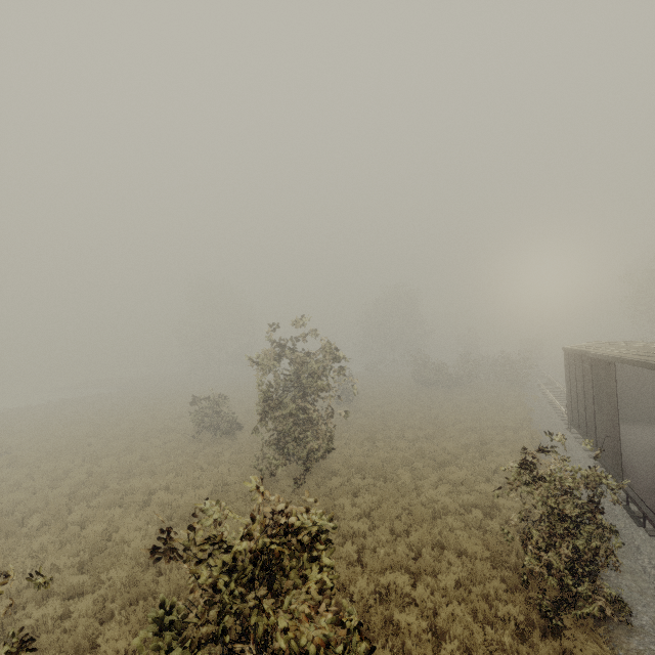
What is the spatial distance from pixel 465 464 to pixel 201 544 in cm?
1343

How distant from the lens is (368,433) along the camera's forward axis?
2006 cm

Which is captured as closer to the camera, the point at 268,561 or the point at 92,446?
the point at 268,561

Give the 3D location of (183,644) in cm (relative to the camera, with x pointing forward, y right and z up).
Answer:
(430, -189, -416)

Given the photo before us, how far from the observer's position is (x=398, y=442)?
60.3 ft

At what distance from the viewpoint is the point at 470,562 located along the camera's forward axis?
8406 millimetres

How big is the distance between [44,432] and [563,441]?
29.7 meters

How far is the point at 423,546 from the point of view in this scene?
934cm

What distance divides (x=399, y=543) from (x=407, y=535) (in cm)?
119

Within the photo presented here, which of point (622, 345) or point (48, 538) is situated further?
point (622, 345)

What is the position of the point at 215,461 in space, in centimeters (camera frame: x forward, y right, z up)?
(1622, -555, -661)

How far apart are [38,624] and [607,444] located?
51.4ft

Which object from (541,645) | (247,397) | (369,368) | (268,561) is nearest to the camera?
(268,561)

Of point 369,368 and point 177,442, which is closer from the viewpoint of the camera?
point 177,442

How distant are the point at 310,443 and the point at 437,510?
16.2ft

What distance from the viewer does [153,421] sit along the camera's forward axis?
2631 centimetres

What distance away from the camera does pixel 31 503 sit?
11906 mm

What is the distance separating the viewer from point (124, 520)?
10781 mm

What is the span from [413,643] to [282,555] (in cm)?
391

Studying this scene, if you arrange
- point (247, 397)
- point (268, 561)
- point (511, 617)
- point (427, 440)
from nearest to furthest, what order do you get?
point (268, 561), point (511, 617), point (427, 440), point (247, 397)

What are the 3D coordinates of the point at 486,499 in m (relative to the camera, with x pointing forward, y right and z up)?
(11.42, 5.55, -6.01)

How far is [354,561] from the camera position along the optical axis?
8680 mm
